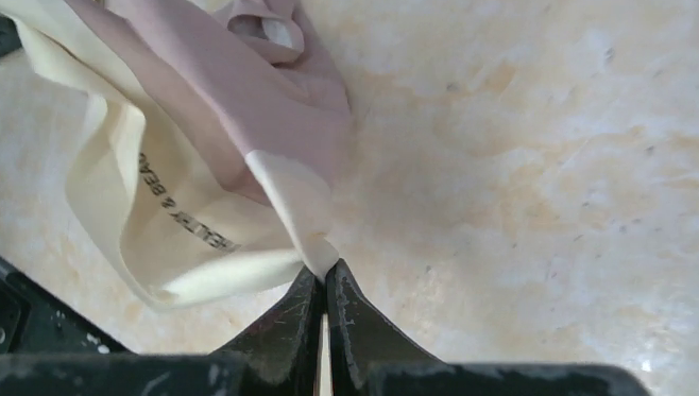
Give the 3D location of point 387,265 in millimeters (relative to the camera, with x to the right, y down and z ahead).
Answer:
(23, 42, 287)

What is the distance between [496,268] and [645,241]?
75 millimetres

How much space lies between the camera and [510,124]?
268 millimetres

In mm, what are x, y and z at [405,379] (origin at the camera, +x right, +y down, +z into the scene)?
(4, 13, 33)

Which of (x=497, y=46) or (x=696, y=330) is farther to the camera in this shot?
(x=497, y=46)

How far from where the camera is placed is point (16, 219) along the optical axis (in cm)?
43.2

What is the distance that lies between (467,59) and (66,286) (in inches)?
14.89

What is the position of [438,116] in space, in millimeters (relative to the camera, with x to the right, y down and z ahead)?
(54, -50, 285)

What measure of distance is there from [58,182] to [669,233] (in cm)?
46.6

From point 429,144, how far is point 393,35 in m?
0.08

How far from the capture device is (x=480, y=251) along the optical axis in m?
0.27

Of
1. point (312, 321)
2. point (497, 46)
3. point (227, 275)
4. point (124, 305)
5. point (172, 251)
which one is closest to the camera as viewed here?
point (312, 321)

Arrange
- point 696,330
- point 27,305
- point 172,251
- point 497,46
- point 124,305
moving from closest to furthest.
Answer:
point 172,251 → point 696,330 → point 497,46 → point 124,305 → point 27,305

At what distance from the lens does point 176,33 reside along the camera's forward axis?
0.550 ft

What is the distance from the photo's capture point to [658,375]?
22.8 cm

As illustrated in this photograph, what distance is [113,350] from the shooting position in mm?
367

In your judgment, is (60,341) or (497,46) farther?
(60,341)

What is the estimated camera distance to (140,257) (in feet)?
0.61

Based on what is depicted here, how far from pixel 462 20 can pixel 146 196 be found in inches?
8.32

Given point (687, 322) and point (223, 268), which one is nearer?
point (223, 268)

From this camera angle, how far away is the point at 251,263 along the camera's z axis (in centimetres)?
15.5

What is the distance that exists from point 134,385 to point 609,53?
28.6cm

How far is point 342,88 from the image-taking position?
0.30 m
